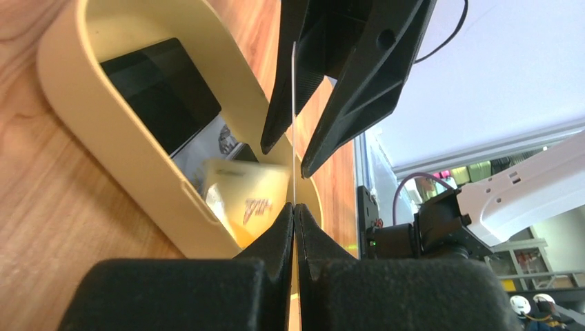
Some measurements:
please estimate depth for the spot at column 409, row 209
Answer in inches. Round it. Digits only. 32
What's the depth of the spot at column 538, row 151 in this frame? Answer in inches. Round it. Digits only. 25
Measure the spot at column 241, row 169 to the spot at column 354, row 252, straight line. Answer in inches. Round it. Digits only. 10
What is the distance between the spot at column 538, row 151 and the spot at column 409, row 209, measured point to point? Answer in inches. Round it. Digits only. 12
